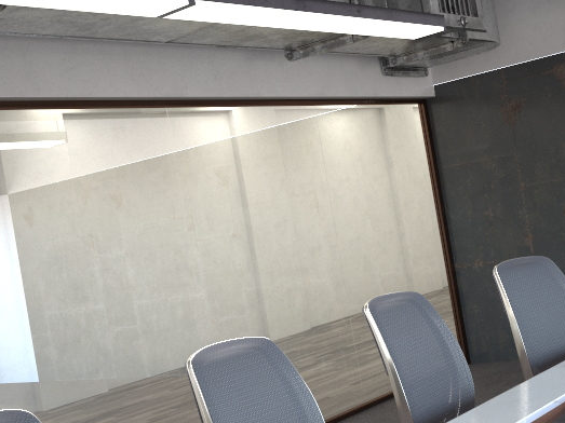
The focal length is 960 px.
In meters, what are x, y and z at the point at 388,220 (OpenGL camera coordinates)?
(0.89, -0.08, -7.99)

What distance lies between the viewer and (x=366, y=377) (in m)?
7.48

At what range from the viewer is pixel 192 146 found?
640 centimetres

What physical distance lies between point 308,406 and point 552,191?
17.4ft

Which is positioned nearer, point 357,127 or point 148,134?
point 148,134

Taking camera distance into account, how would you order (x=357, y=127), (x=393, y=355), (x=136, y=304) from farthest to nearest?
(x=357, y=127)
(x=136, y=304)
(x=393, y=355)

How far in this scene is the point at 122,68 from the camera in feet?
19.3

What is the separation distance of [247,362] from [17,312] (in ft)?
8.29

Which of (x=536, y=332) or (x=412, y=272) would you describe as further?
(x=412, y=272)

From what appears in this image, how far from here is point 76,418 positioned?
5.43 metres

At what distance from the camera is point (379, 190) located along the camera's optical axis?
26.1 ft

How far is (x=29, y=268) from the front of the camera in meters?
5.34

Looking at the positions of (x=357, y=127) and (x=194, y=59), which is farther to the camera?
(x=357, y=127)

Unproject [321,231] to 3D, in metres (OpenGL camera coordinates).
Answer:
(0.30, -0.15, -7.30)

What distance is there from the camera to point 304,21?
4.54m

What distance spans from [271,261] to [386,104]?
6.91 ft

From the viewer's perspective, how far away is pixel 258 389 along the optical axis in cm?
306

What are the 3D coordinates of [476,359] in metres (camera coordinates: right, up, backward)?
(1.75, -1.34, -8.56)

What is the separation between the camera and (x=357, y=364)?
7.41 meters

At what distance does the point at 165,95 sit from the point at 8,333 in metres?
1.82

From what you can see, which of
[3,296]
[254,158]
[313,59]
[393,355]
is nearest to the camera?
[393,355]

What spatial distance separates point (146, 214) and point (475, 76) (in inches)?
142

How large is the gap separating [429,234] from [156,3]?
16.7 ft
